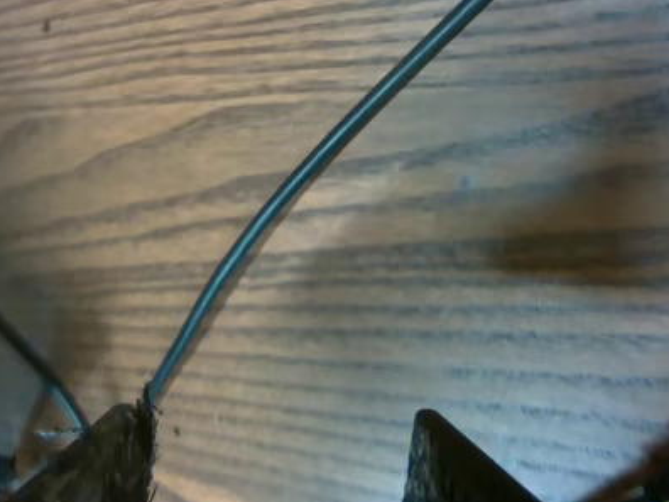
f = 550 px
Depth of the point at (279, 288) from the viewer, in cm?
14.9 cm.
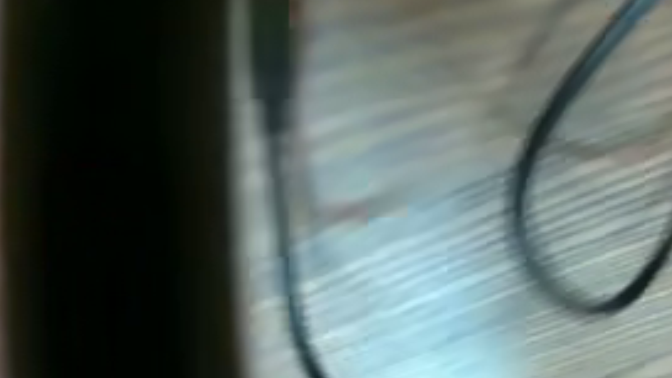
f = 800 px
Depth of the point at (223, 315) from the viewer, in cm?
26.3 cm.
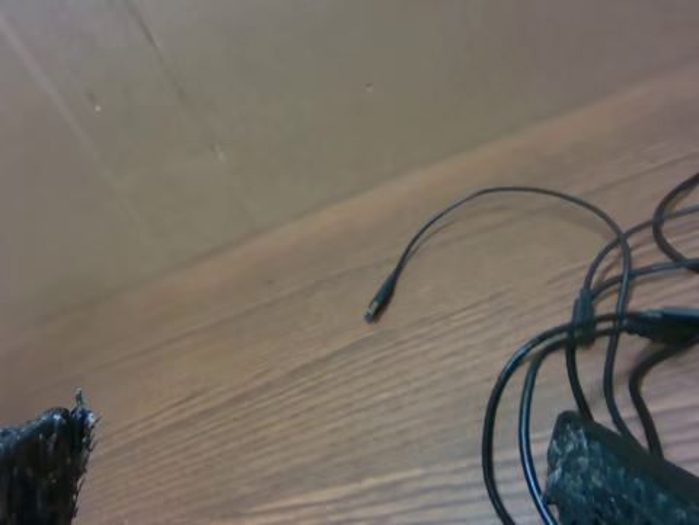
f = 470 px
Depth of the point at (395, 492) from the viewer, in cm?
26.8 cm.
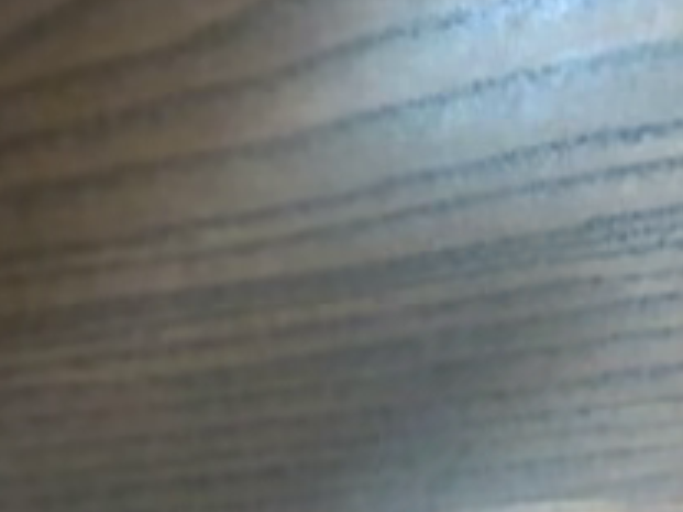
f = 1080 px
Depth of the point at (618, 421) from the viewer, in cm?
21.7 cm.
